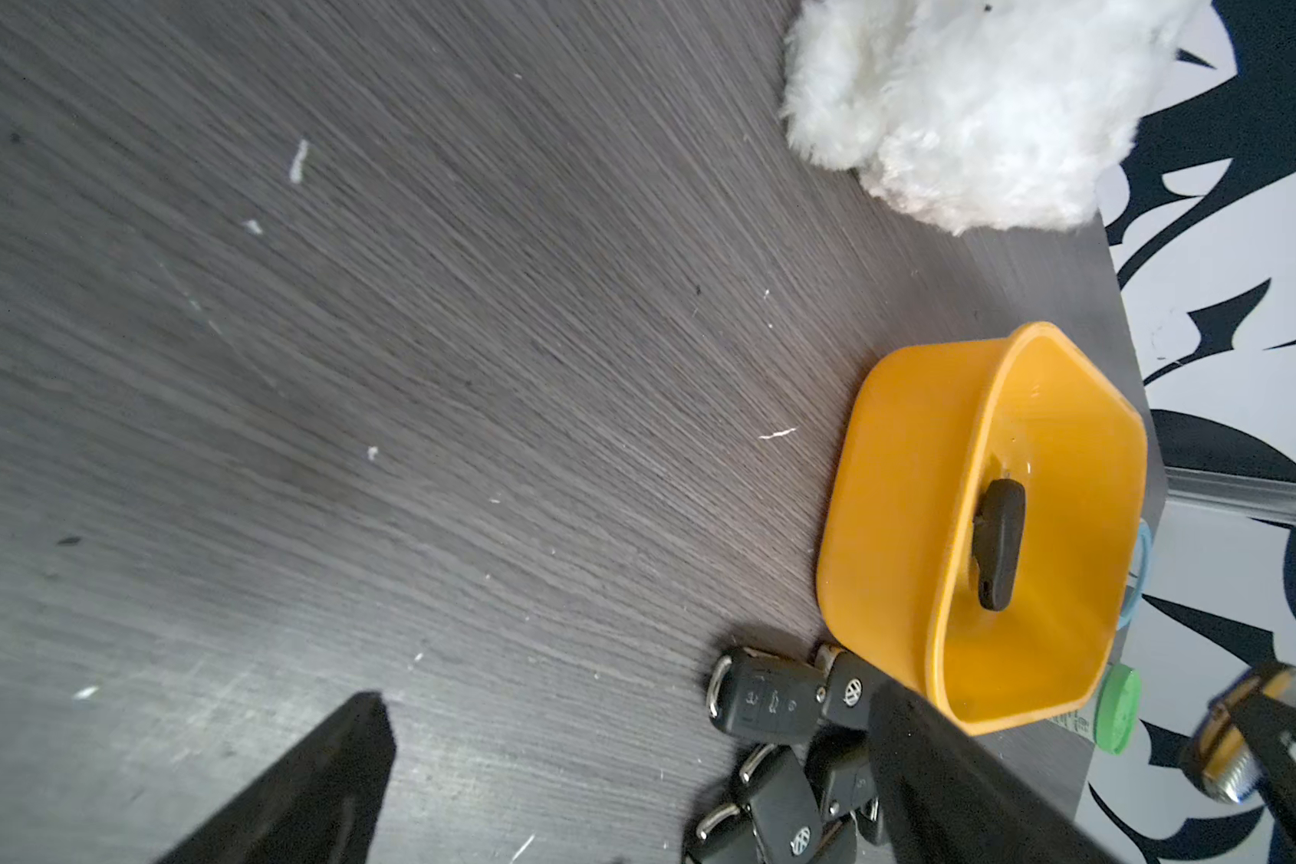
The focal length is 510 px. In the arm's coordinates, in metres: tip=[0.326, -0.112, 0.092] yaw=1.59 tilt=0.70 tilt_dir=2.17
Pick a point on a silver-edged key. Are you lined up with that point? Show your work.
Silver-edged key: at (721, 855)
Going straight down, the gripper lands at: (476, 584)
Gap right in the image ≈ 0.094 m
Gap up in the image ≈ -0.127 m
Image right, in the arm's axes = (cos(yaw), sin(yaw)) = (cos(1.59), sin(1.59)) = (-0.019, 1.000)
Image up, in the arm's axes = (-sin(yaw), cos(yaw)) = (-1.000, -0.019)
Move = gap right * image right + gap up * image up = 0.094 * (-0.019, 1.000) + (-0.127) * (-1.000, -0.019) = (0.125, 0.096) m
New position = tip + move = (0.326, -0.112) + (0.125, 0.096) = (0.451, -0.016) m
Distance to move = sqrt(0.125^2 + 0.096^2) = 0.158 m
Lined up (within 0.02 m)? 0.158 >= 0.02, so no
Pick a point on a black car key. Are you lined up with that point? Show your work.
Black car key: at (767, 691)
Going straight down, the gripper lands at: (476, 584)
Gap right in the image ≈ 0.116 m
Gap up in the image ≈ -0.064 m
Image right, in the arm's axes = (cos(yaw), sin(yaw)) = (cos(1.59), sin(1.59)) = (-0.019, 1.000)
Image up, in the arm's axes = (-sin(yaw), cos(yaw)) = (-1.000, -0.019)
Move = gap right * image right + gap up * image up = 0.116 * (-0.019, 1.000) + (-0.064) * (-1.000, -0.019) = (0.062, 0.117) m
New position = tip + move = (0.326, -0.112) + (0.062, 0.117) = (0.388, 0.005) m
Distance to move = sqrt(0.062^2 + 0.117^2) = 0.132 m
Lined up (within 0.02 m)? 0.132 >= 0.02, so no
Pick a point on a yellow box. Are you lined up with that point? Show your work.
Yellow box: at (966, 414)
Going straight down, the gripper lands at: (476, 584)
Gap right in the image ≈ 0.168 m
Gap up in the image ≈ 0.046 m
Image right, in the arm's axes = (cos(yaw), sin(yaw)) = (cos(1.59), sin(1.59)) = (-0.019, 1.000)
Image up, in the arm's axes = (-sin(yaw), cos(yaw)) = (-1.000, -0.019)
Move = gap right * image right + gap up * image up = 0.168 * (-0.019, 1.000) + 0.046 * (-1.000, -0.019) = (-0.049, 0.167) m
New position = tip + move = (0.326, -0.112) + (-0.049, 0.167) = (0.277, 0.055) m
Distance to move = sqrt((-0.049)^2 + 0.167^2) = 0.174 m
Lined up (within 0.02 m)? 0.174 >= 0.02, so no
